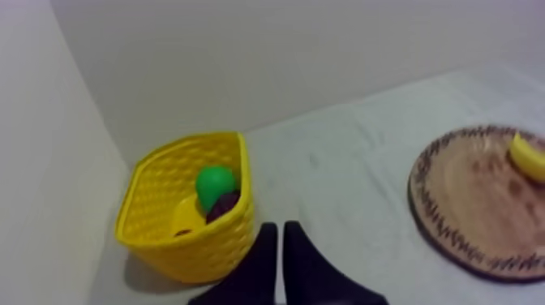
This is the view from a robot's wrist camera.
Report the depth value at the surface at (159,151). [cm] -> 50.0 cm.
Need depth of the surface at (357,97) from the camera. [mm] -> 663 mm.
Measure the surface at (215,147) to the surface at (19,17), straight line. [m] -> 0.437 m.
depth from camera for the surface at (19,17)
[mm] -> 375 mm.
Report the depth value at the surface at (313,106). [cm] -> 66.8 cm.
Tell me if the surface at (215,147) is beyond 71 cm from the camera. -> No.
